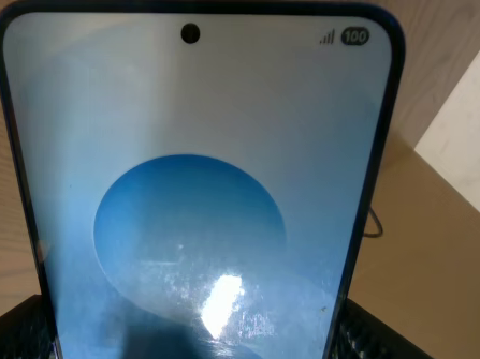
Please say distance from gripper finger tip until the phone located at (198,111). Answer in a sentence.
The gap is 0.056 metres.
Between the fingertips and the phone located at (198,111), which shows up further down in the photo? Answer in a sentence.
The fingertips are further down in the photo.
